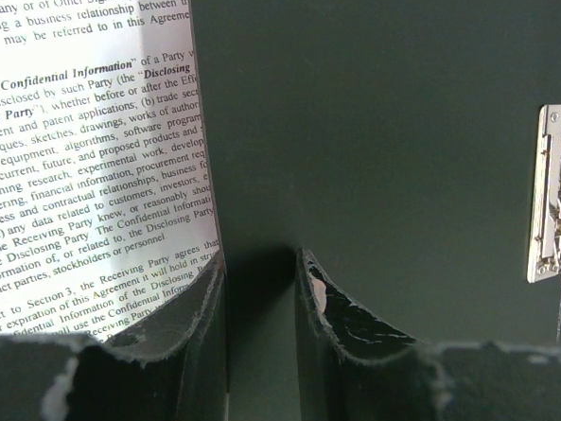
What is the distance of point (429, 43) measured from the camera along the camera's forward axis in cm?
18.2

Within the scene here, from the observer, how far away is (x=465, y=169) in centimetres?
20.3

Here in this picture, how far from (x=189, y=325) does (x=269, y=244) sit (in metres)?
0.08

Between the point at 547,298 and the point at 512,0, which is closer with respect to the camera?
the point at 512,0

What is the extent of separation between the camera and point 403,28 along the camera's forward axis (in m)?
0.17

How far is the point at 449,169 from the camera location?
0.20 metres

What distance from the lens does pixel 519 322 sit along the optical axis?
242 mm

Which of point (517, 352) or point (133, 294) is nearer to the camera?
point (517, 352)

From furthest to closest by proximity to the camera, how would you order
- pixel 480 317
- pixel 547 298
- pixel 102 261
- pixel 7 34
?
pixel 547 298 > pixel 480 317 > pixel 102 261 > pixel 7 34

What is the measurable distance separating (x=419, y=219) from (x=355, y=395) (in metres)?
0.16

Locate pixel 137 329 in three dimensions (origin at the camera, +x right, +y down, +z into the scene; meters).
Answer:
(-0.028, 0.023, 0.079)

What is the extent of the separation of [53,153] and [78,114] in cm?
1.5

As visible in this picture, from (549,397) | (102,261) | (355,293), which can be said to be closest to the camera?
(549,397)

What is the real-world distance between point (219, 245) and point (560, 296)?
225 mm

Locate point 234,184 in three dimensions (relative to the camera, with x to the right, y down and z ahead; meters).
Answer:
(-0.017, -0.010, 0.148)

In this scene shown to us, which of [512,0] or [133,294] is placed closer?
[133,294]

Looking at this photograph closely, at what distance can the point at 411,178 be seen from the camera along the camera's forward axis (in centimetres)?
18.8

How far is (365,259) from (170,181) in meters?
0.09

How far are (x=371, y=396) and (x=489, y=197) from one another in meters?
0.19

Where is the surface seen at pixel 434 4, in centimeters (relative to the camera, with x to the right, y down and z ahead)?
(6.7, -9.0, 18.0)

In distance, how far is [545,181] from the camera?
232mm

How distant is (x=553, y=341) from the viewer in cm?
26.0

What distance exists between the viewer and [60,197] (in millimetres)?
131
